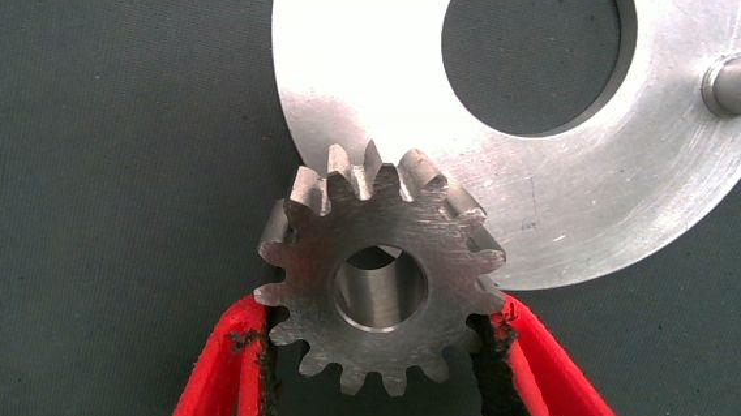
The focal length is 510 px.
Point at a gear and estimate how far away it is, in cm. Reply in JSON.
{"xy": [399, 311], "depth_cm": 8.5}
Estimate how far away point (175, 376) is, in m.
0.155
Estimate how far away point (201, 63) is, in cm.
13.6
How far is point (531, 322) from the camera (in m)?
0.078
